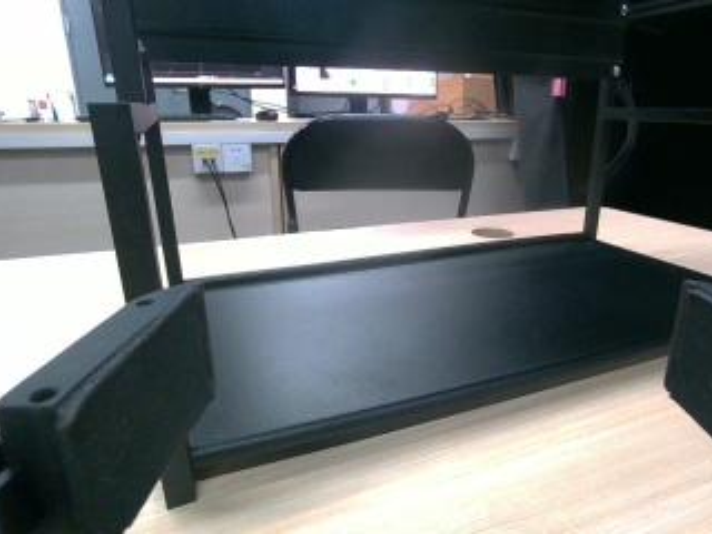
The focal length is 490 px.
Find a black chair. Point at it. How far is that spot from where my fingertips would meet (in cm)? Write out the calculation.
Where the fingertips would meet: pixel (432, 300), depth ~ 11.4 cm
Black chair: pixel (377, 167), depth ~ 109.3 cm
Forward = object depth - fingertip depth = 109.3 - 11.4 = 97.9 cm
Right of the fingertips ~ -4.2 cm
Down from the fingertips ~ -23.3 cm
Distance = sqrt(forward**2 + right**2 + down**2) = sqrt(97.9**2 + (-4.2)**2 + (-23.3)**2) = 100.7 cm
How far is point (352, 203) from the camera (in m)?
1.64
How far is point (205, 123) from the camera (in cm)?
148.0
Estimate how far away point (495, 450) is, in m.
0.20
